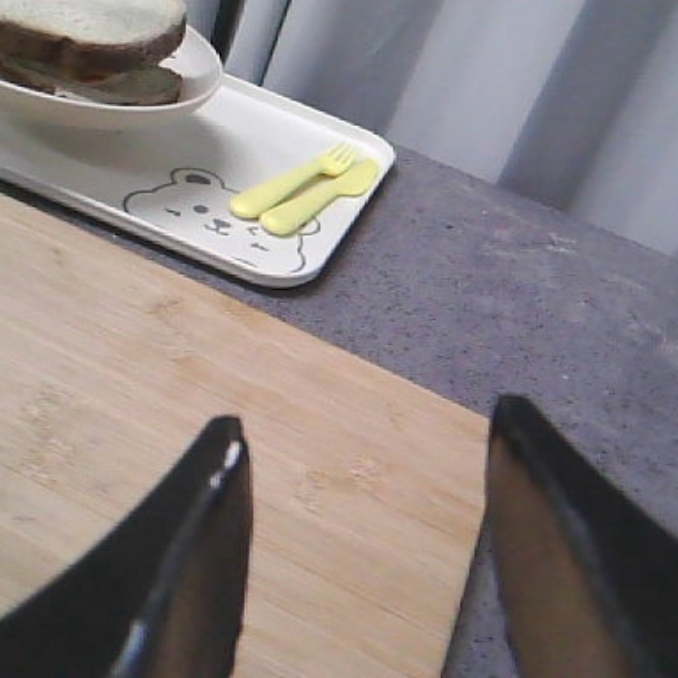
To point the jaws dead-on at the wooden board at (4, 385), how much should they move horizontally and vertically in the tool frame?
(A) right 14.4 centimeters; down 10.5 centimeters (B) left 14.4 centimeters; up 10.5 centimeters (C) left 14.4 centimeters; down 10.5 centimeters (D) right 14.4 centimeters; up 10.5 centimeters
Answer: (C)
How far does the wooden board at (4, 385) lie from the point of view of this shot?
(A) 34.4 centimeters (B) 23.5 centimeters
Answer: (A)
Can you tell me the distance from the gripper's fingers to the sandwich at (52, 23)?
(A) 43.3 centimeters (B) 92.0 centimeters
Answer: (A)
